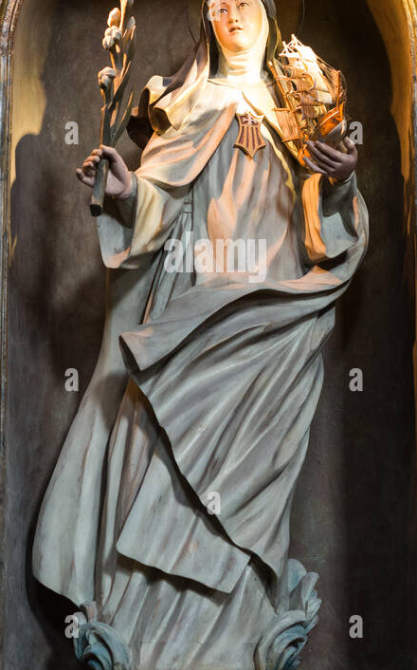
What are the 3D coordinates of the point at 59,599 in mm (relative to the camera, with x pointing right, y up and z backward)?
(-528, -933, -5702)

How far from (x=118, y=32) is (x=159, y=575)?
179 cm

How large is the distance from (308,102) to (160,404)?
1149 mm

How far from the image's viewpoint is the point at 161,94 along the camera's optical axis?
5987mm

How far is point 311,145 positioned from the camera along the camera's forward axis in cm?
550

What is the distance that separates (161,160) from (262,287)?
64 cm

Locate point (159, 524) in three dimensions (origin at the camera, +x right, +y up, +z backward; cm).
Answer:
(-16, -63, -533)

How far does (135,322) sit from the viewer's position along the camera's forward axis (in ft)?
18.6

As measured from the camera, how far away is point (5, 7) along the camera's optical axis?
571 cm

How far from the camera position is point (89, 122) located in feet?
21.0

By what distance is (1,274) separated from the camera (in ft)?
18.1

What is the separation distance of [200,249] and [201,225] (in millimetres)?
92

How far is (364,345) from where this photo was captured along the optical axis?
19.9 ft

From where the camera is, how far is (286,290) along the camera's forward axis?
547 cm

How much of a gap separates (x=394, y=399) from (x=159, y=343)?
104 cm

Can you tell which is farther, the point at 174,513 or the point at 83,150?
the point at 83,150

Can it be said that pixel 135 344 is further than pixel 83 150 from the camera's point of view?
No

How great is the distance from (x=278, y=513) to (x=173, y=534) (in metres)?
0.36

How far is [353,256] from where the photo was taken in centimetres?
562

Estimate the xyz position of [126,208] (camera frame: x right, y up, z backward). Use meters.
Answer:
(-0.28, 0.44, -5.52)

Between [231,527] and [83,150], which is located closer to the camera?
[231,527]
